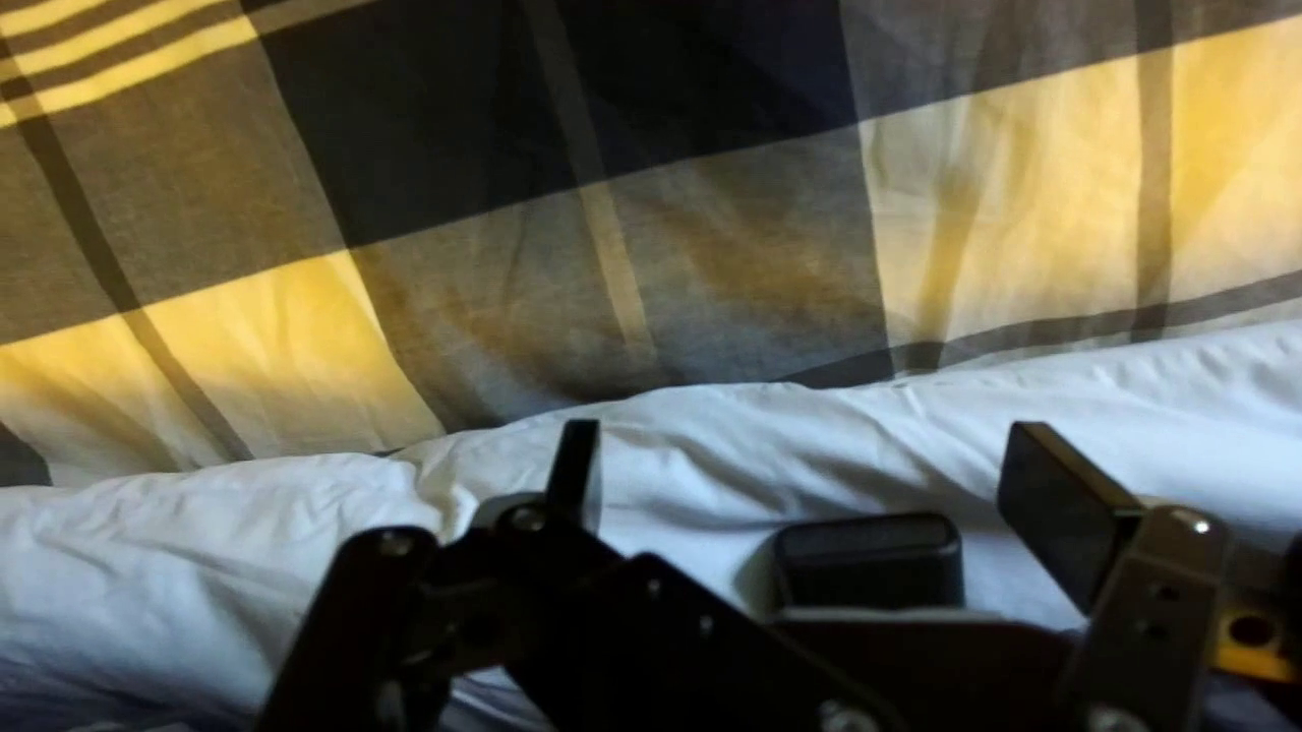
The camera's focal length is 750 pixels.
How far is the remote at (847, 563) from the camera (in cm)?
20.6
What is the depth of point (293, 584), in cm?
21.4
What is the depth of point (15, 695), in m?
0.221
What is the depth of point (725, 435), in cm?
21.8
